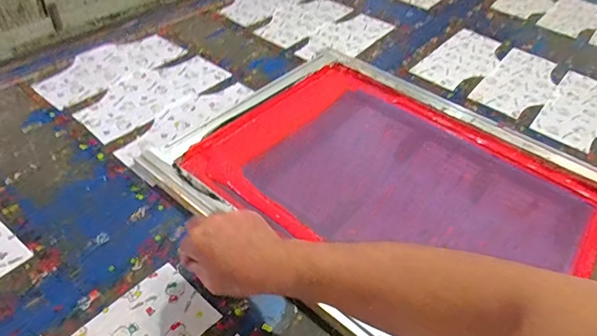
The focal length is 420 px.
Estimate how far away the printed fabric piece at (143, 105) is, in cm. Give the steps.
Edge pixels: (88, 129), (209, 62)
Physical span ≈ 28.7 cm
Apparent span = √((209 - 88)² + (129 - 62)²) = 138 px
Distance = focal length · physical span / apparent span = 420 · 28.7 / 138 = 87.3 cm
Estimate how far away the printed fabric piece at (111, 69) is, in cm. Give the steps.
Edge pixels: (40, 96), (166, 39)
Physical span ≈ 30.4 cm
Apparent span = √((166 - 40)² + (96 - 39)²) = 138 px
Distance = focal length · physical span / apparent span = 420 · 30.4 / 138 = 92.5 cm
